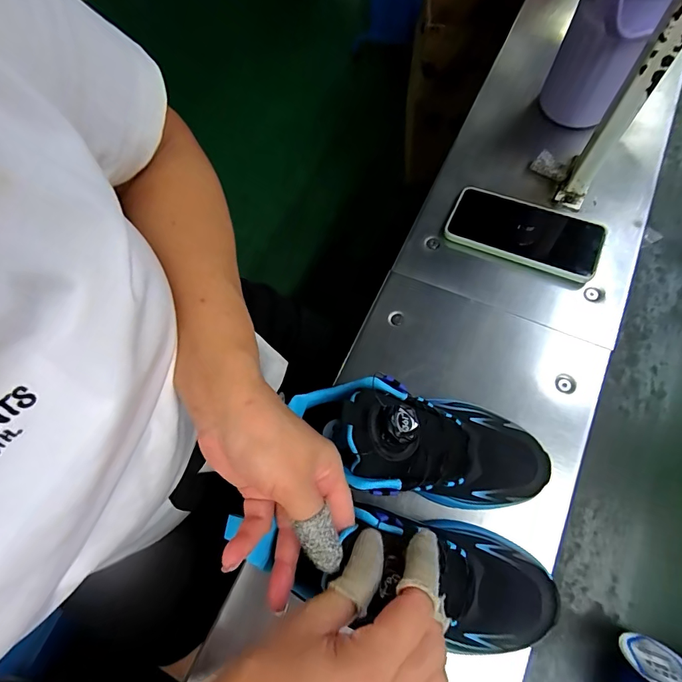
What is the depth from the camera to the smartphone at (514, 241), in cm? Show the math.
Edge pixels: (452, 208), (600, 257)
True span across the view ≈ 17.6 cm
Apparent span = √((600 - 452)² + (257 - 208)²) = 156 px
Focal length ≈ 410 px
Distance = focal length · true span / apparent span = 410 · 17.6 / 156 = 46.3 cm
